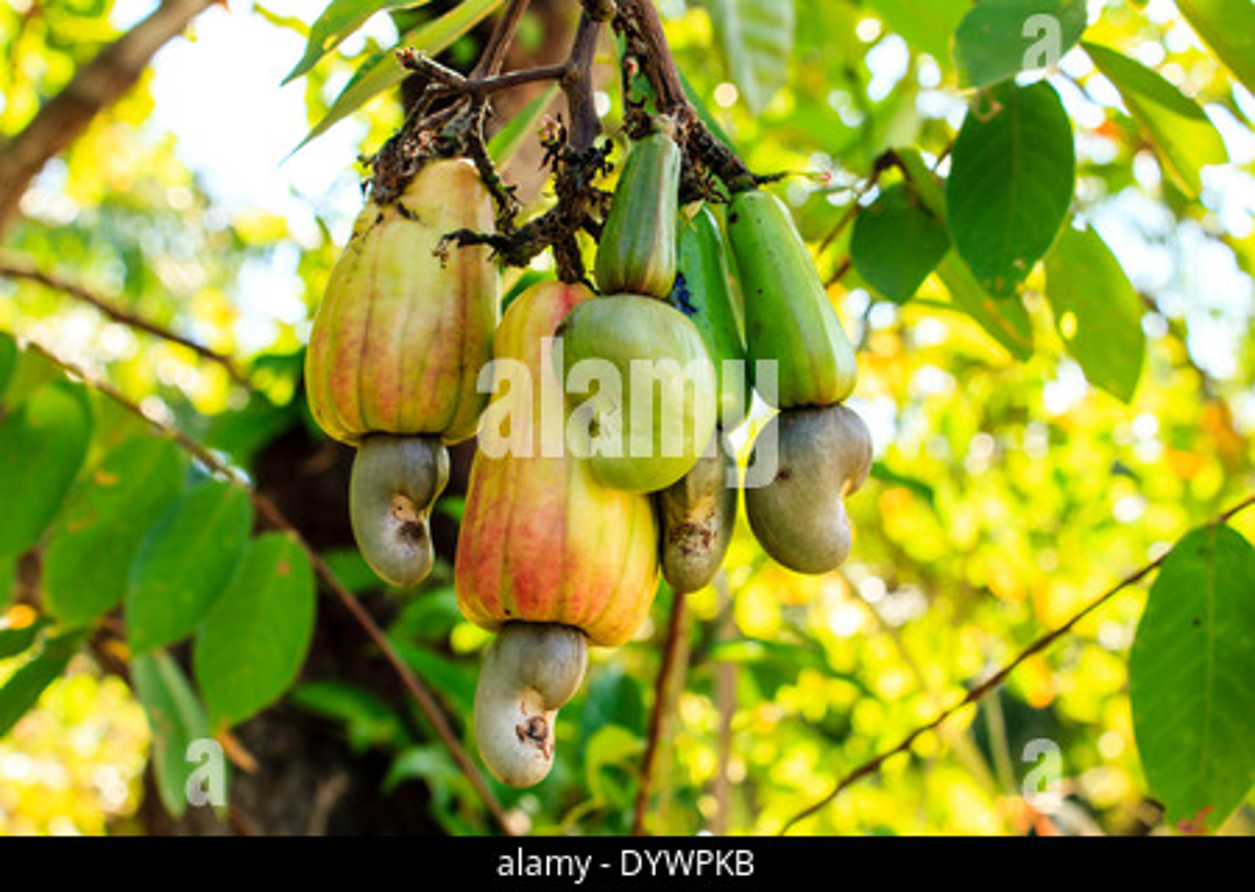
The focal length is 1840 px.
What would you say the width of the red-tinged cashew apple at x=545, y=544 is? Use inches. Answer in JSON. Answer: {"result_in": 1.7}
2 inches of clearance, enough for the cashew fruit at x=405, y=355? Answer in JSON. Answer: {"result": true}
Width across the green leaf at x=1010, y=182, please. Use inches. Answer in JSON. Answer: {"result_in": 1.3}
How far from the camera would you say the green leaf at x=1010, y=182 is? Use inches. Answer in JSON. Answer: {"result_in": 20.2}
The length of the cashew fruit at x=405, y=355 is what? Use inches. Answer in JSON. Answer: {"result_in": 3.9}
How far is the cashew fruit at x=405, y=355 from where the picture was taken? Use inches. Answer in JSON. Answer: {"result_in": 17.0}
